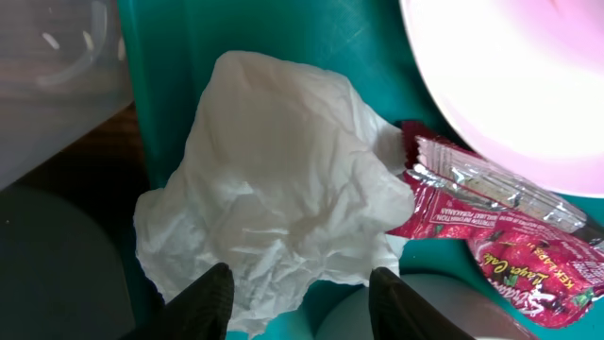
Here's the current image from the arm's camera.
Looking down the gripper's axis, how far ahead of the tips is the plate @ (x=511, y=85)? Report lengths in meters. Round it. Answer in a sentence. Depth-wise, along the approach, the plate @ (x=511, y=85) lies in front of the fingers by 0.03 meters.
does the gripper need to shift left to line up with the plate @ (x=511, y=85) No.
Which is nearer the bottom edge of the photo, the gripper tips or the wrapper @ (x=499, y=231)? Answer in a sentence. The gripper tips are closer to the bottom edge than the wrapper @ (x=499, y=231).
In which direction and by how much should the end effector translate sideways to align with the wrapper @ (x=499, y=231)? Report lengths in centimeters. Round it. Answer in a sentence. The arm's lateral step to align the jaws with the wrapper @ (x=499, y=231) is 8 centimeters to the right.
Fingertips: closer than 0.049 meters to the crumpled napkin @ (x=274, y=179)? Yes.
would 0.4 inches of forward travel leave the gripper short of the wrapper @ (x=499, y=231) Yes.
